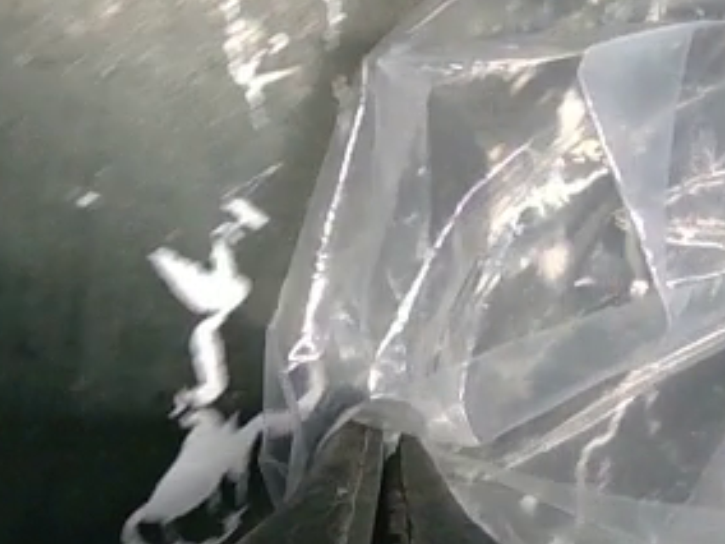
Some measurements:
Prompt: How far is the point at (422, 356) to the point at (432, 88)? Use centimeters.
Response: 4.0

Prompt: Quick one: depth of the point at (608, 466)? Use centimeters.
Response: 17.4

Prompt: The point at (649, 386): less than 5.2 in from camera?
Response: No.

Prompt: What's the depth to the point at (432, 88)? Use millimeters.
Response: 144

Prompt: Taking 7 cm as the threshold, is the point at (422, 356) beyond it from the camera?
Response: Yes.

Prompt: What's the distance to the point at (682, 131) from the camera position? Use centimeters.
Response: 16.6

